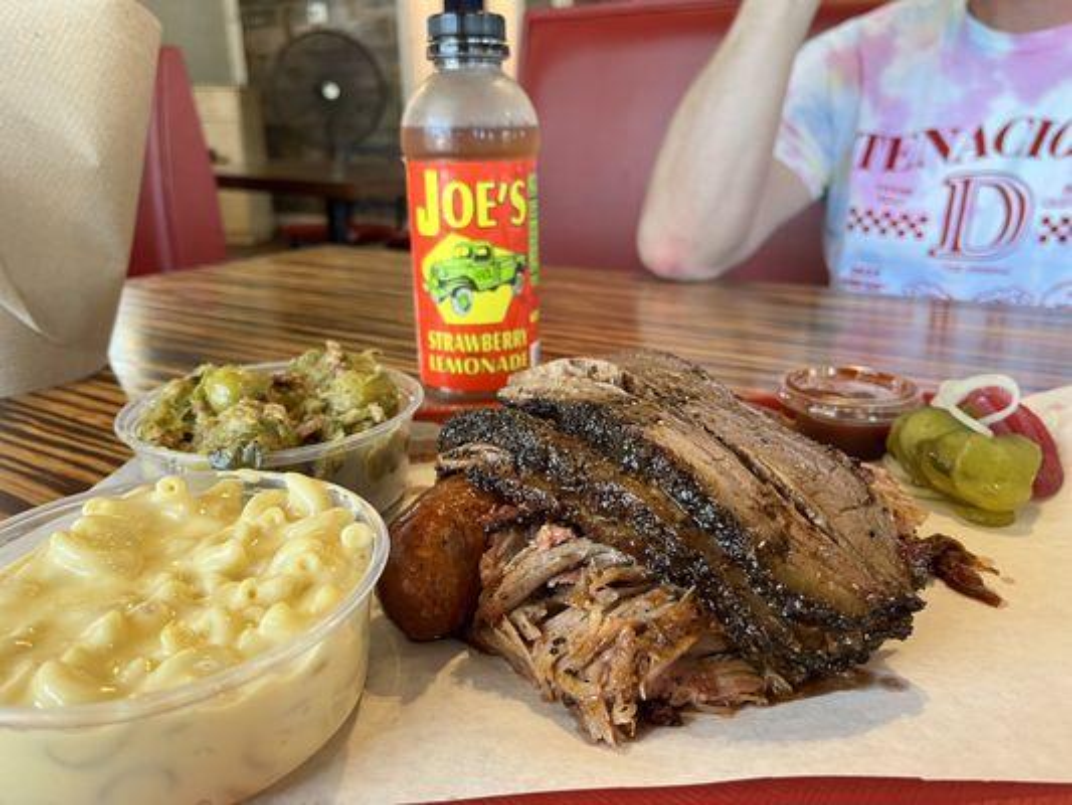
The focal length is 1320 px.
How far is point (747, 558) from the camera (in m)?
0.416
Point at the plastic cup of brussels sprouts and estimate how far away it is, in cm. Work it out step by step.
Pixel: (320, 461)
Edge pixels: (115, 433), (405, 449)
Apparent span = √((405 - 115)² + (449 - 433)²) = 290 px
Actual span ≈ 11.4 cm
Depth = focal length · actual span / apparent span = 1320 · 11.4 / 290 = 51.9 cm
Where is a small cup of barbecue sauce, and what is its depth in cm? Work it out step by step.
Pixel: (847, 405)
Edge pixels: (779, 397), (918, 405)
Apparent span = √((918 - 779)² + (405 - 397)²) = 139 px
Actual span ≈ 6.1 cm
Depth = focal length · actual span / apparent span = 1320 · 6.1 / 139 = 57.9 cm
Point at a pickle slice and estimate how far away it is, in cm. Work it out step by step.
Pixel: (982, 469)
Edge pixels: (918, 457), (1034, 475)
Apparent span = √((1034 - 918)² + (475 - 457)²) = 117 px
Actual span ≈ 4.6 cm
Depth = focal length · actual span / apparent span = 1320 · 4.6 / 117 = 51.9 cm
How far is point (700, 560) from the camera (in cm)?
42.0
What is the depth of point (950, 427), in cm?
53.1
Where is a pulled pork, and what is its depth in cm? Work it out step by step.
Pixel: (604, 634)
Edge pixels: (483, 570), (761, 703)
Apparent span = √((761 - 483)² + (703 - 570)²) = 308 px
Actual span ≈ 9.9 cm
Depth = focal length · actual span / apparent span = 1320 · 9.9 / 308 = 42.4 cm
